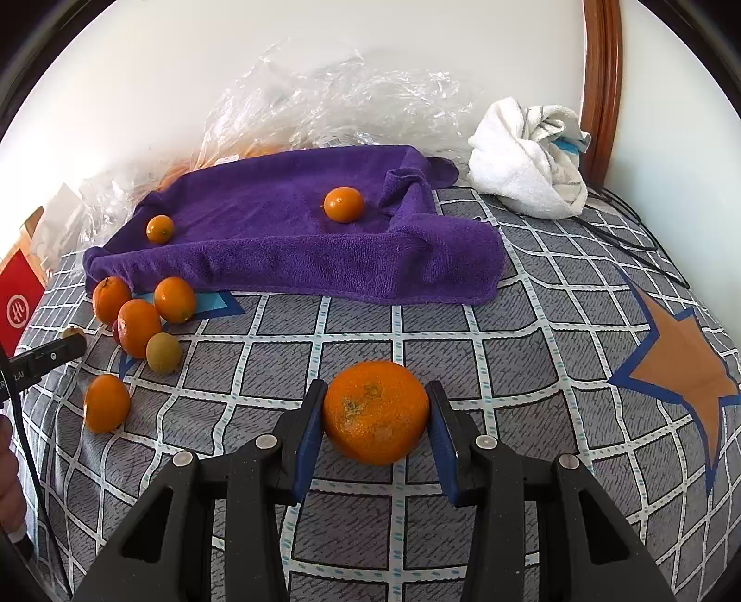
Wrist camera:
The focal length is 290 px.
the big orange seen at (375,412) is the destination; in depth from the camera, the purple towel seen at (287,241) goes closer
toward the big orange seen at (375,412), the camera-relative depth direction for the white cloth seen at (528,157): closer
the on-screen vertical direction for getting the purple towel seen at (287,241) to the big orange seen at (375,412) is down
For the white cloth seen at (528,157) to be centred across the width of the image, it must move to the left.
